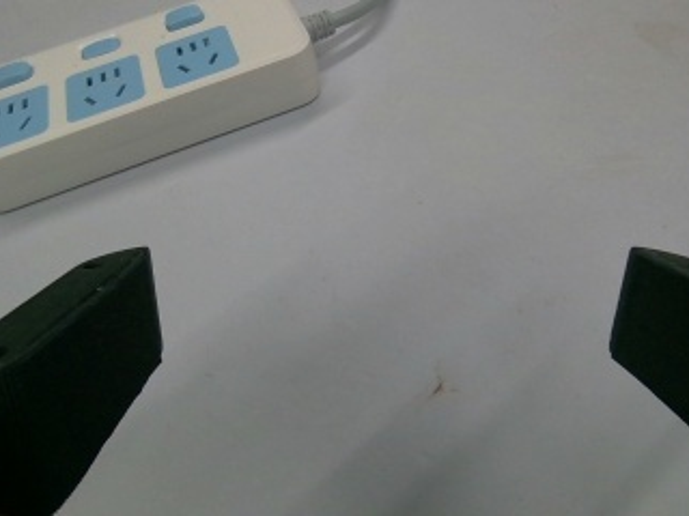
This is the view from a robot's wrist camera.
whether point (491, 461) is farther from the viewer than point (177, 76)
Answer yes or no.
No.
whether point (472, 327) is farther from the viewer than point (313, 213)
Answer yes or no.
No.
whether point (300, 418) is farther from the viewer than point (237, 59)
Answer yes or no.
No.
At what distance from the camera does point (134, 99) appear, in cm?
19.7 cm.
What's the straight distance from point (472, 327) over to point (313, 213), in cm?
7.8 cm.
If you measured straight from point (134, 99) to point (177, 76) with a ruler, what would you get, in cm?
2.1 cm.
